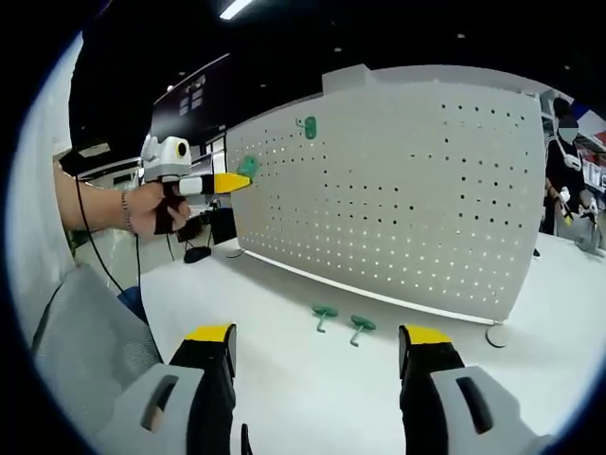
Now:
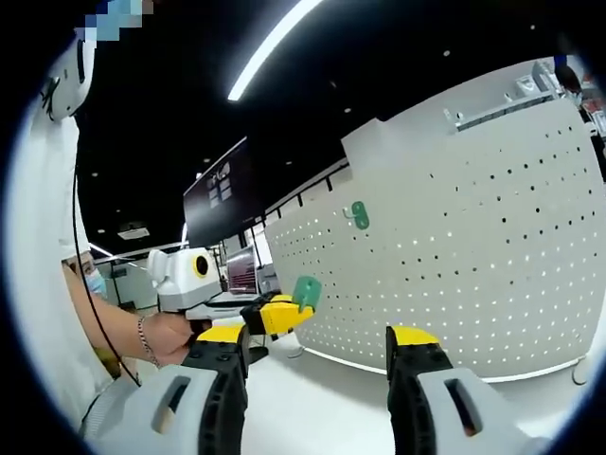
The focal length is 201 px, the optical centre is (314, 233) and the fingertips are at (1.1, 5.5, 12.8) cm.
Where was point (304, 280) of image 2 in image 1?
[248, 159]
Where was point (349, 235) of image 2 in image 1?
[298, 143]
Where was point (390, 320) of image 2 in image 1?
[330, 236]
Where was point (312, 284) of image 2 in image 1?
[254, 162]
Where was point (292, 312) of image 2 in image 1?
[237, 178]
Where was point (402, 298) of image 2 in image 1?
[343, 218]
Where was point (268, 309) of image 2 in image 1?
[220, 173]
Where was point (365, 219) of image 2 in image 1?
[313, 131]
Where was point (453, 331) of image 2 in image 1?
[384, 258]
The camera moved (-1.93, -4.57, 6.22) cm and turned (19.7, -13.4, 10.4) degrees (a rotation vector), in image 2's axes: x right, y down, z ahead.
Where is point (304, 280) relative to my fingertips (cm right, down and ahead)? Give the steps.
Same point in image 1: (248, 159)
Lens distortion: too large to triangulate
Depth: about 19.2 cm
Right of the camera: about -1.0 cm
Down from the camera: about 4.7 cm
Offset = (right, down, depth) - fingertips = (-1.0, 4.7, 19.2) - (1.1, 5.5, 12.8) = (-2.1, -0.8, 6.4) cm
Between the fingers? no
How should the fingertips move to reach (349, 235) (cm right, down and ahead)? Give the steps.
Same point in image 1: (298, 143)
Lens distortion: too large to triangulate
Depth: about 33.6 cm
Right of the camera: about 6.0 cm
Down from the camera: about 0.4 cm
Offset = (right, down, depth) - fingertips = (6.0, 0.4, 33.6) - (1.1, 5.5, 12.8) = (4.9, -5.1, 20.8) cm
Between the fingers? no
